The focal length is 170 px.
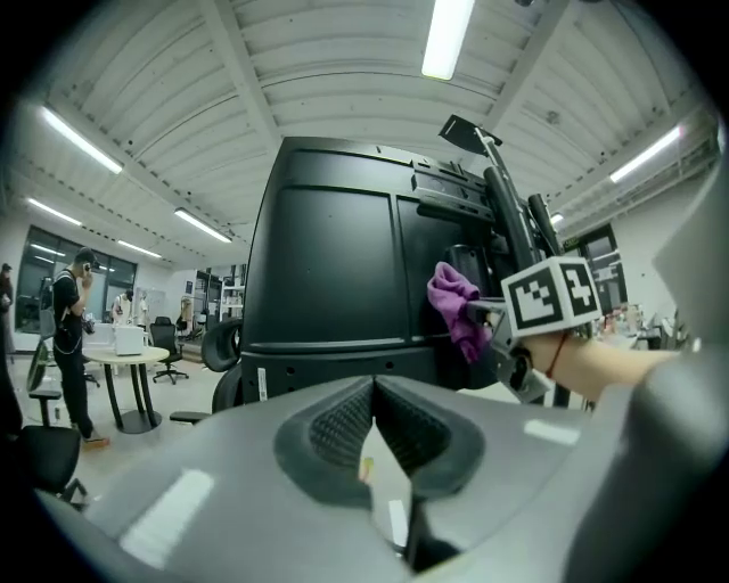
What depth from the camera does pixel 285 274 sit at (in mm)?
274

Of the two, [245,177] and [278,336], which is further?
[245,177]

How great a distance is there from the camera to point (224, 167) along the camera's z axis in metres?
1.39

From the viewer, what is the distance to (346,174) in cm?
35.0

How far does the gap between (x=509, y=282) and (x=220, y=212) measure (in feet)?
11.20

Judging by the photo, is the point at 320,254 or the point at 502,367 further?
the point at 320,254

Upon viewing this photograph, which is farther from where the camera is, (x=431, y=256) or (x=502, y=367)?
(x=431, y=256)

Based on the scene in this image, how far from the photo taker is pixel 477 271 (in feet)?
1.11

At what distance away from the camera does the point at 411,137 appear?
4.423 feet

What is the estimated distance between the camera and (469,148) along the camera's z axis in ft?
1.72

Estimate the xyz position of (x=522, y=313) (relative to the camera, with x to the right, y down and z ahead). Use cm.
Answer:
(15.4, 2.1, 13.7)

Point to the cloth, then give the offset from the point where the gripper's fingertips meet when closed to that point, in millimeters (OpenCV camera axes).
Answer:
(456,305), offset (136, -31, 152)

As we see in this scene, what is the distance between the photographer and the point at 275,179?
1.031ft

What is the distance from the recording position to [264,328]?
0.25 meters

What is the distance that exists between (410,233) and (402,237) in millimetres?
24

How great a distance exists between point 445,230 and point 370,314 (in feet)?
0.89

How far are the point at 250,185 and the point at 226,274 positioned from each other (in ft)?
10.43

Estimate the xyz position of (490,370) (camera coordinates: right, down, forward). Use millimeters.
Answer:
(244, 156, 283)
